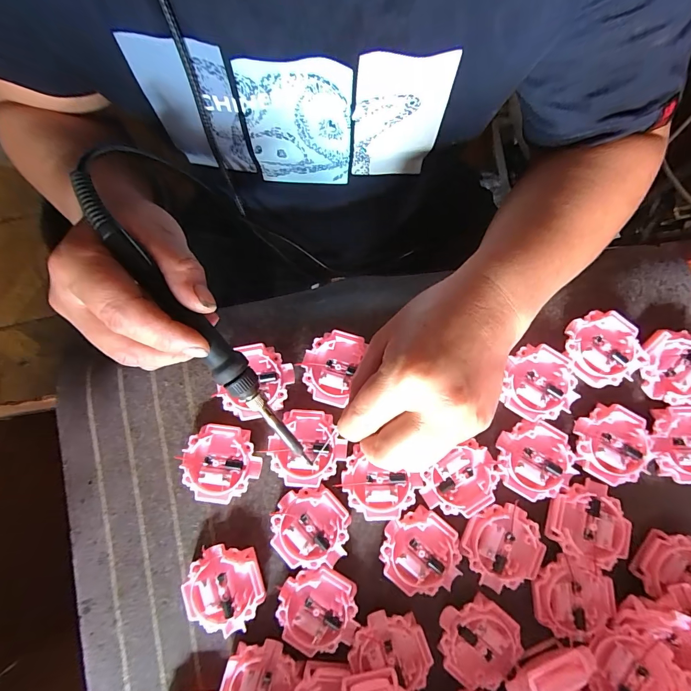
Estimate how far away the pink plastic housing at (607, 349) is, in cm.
26.2
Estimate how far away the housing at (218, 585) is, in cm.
25.0
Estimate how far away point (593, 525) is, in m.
0.242
